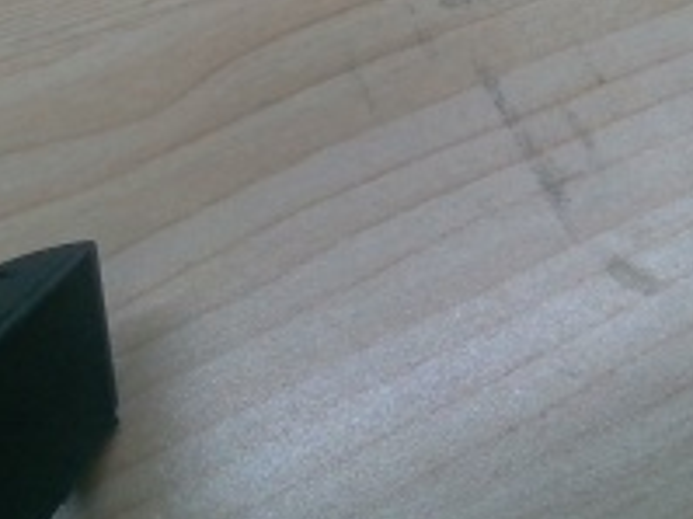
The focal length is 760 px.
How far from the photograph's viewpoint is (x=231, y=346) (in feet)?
0.358

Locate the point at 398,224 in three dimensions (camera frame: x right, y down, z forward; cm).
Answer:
(0.8, -0.5, 11.4)

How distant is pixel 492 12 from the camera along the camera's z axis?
4.98 inches

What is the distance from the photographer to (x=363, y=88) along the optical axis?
123 mm

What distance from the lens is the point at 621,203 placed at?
11.2cm

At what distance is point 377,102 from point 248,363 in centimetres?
4.6

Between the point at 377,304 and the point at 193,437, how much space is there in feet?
0.102

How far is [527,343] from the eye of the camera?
106 millimetres

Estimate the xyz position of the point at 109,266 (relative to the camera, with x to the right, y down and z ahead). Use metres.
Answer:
(-0.035, 0.001, 0.115)

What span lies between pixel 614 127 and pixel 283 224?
5.4cm

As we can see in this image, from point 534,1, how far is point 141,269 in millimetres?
79

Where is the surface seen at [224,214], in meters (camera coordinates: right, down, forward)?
(-0.018, -0.007, 0.116)

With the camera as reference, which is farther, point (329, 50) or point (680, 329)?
point (329, 50)

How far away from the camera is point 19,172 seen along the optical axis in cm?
12.1

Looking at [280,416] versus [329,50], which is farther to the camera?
[329,50]

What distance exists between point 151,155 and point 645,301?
0.257 feet

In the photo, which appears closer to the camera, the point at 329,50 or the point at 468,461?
the point at 468,461

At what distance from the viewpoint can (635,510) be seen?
97mm

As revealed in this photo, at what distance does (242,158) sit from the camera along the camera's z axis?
119mm

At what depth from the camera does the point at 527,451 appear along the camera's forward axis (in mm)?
101

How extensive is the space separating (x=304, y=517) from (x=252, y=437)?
1.3cm
